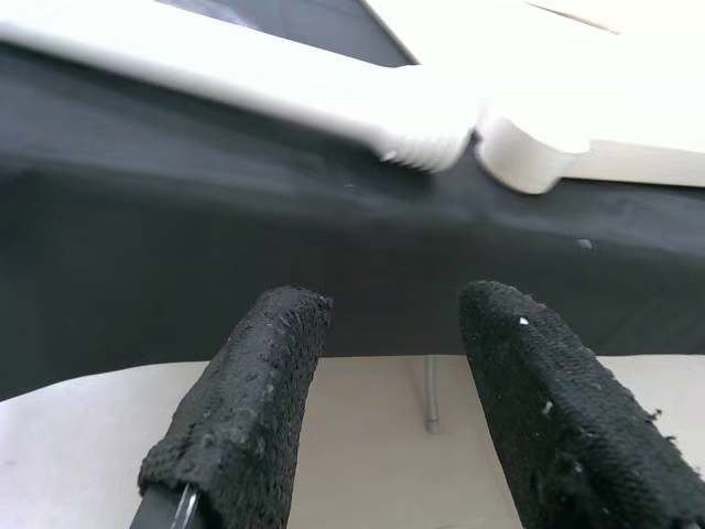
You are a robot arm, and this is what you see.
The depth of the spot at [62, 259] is 19.7 centimetres.
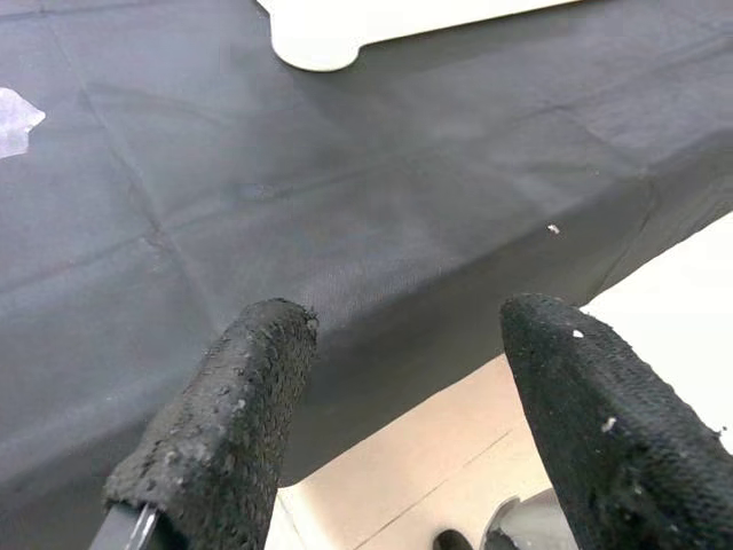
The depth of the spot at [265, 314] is 8.5 centimetres.
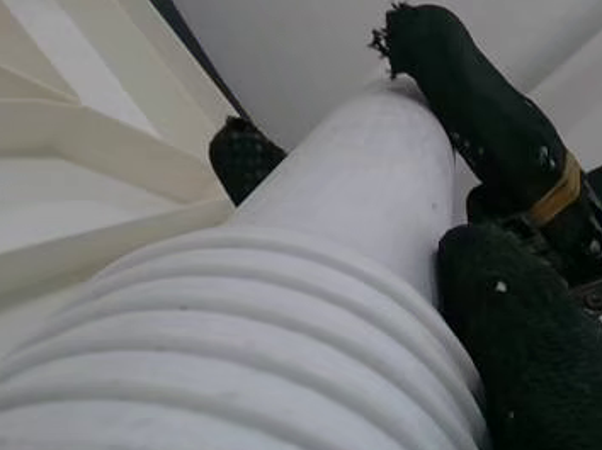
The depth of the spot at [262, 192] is 11.6 centimetres.
